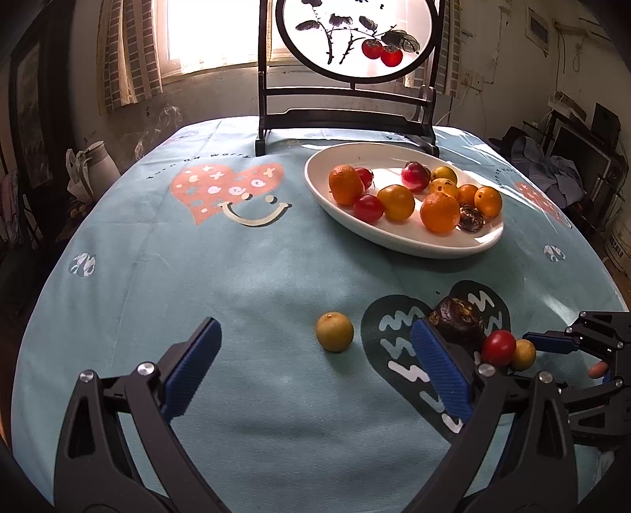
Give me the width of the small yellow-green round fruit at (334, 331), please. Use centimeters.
2.5 cm wide.
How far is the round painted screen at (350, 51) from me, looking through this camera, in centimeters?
It's roughly 33.5 cm from the lens.
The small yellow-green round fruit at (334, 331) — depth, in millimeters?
146 mm from the camera.
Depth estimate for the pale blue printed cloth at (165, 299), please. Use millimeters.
Looks like 168 mm.
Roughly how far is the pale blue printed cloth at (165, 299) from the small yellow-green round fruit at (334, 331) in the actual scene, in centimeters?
~13.7 cm
